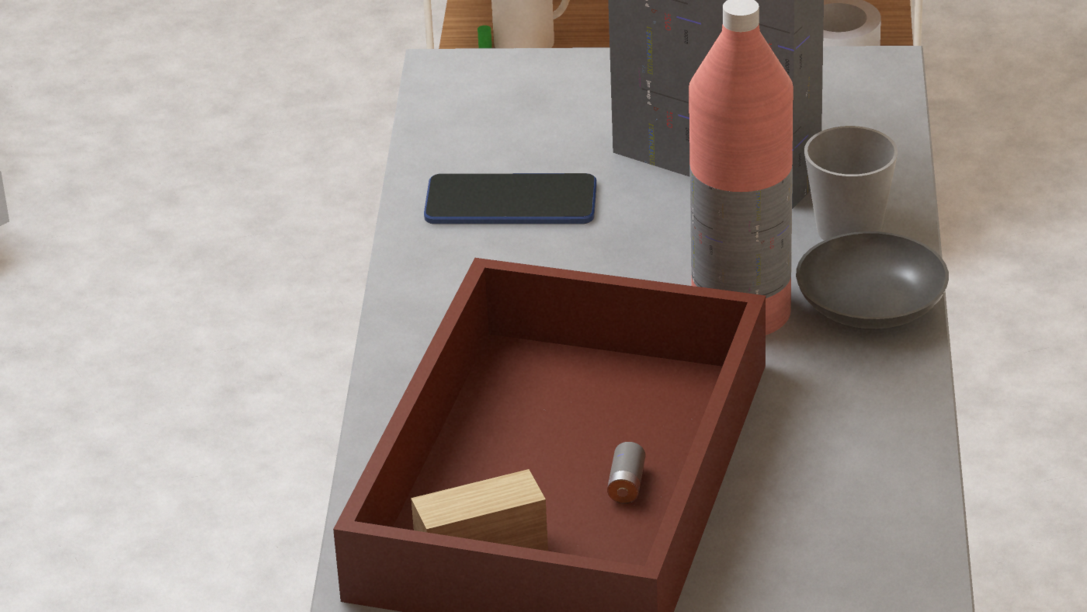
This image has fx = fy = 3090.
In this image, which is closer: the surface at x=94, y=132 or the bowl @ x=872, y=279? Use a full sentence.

The surface at x=94, y=132 and the bowl @ x=872, y=279 differ in depth, and the closer of them is the bowl @ x=872, y=279.

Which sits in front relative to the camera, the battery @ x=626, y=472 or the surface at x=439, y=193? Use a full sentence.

The nearer to the camera, of the battery @ x=626, y=472 and the surface at x=439, y=193, is the battery @ x=626, y=472.

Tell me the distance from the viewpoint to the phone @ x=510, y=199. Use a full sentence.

The phone @ x=510, y=199 lies at roughly 9.5 ft from the camera.

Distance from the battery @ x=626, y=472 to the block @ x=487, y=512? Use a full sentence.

From the block @ x=487, y=512 to the battery @ x=626, y=472 it is 0.5 ft.

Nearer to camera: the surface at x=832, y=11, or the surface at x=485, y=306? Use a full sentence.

Of the two, the surface at x=832, y=11 and the surface at x=485, y=306, the one nearest the camera is the surface at x=485, y=306.

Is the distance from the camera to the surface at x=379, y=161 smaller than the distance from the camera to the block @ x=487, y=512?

nope

